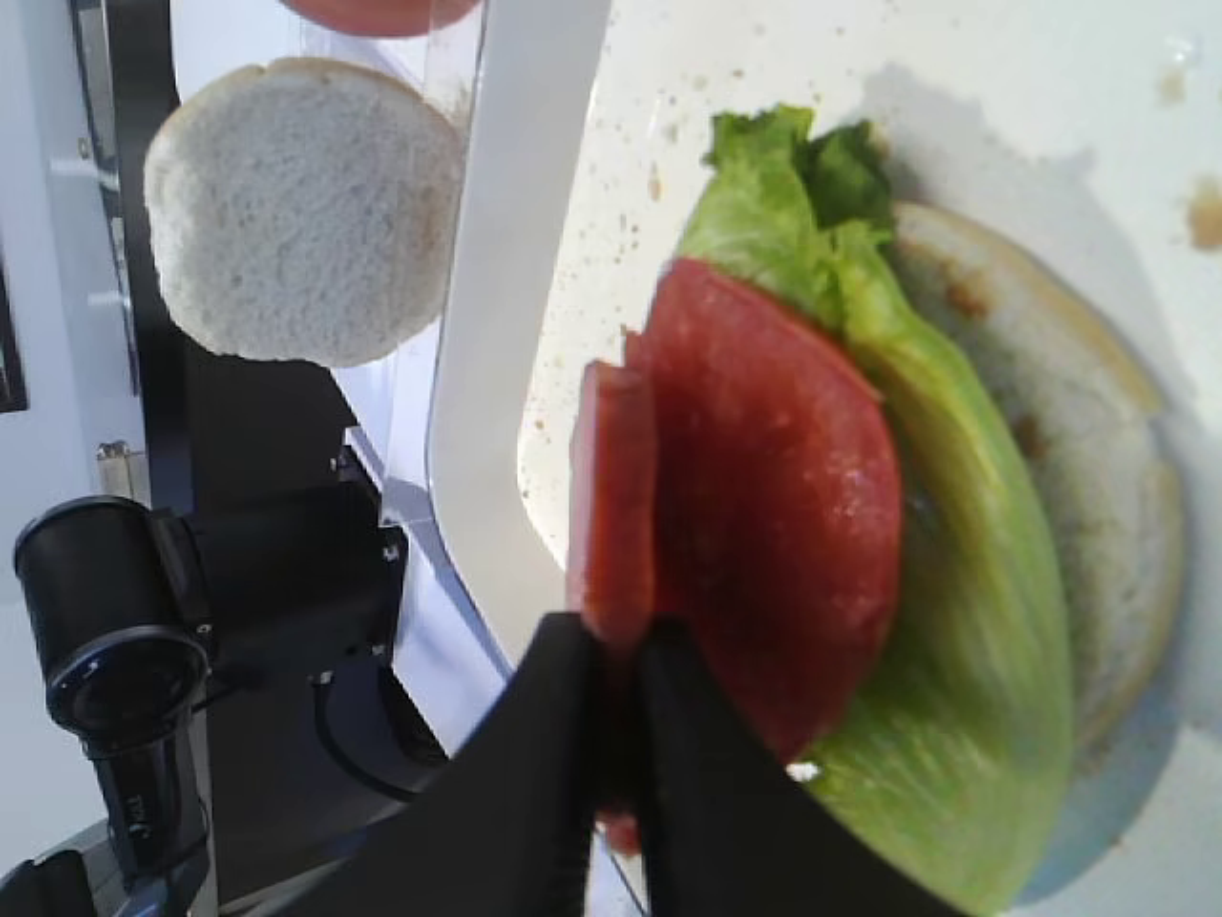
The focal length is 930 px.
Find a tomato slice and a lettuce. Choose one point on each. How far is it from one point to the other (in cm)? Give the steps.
Tomato slice: pixel (778, 511), depth: about 12.2 cm
Lettuce: pixel (944, 765), depth: about 12.5 cm
Gap across the image: about 4.1 cm
Depth gap = 12.5 - 12.2 = 0.3 cm
Distance = sqrt(gap across the image^2 + depth gap^2) = sqrt(4.1^2 + 0.3^2) = 4.1 cm
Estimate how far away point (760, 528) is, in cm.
12.5
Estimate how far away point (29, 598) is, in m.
0.414
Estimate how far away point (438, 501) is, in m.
0.266
